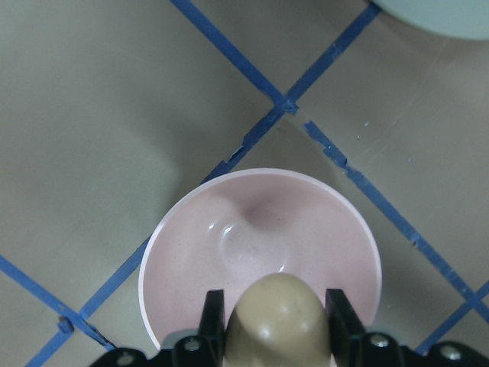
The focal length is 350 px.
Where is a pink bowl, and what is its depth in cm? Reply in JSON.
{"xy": [250, 225], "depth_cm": 27.3}
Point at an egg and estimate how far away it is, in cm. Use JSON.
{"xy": [277, 325], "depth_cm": 13.4}
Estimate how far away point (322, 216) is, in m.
0.24
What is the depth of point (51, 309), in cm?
28.0
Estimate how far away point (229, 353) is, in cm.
13.6
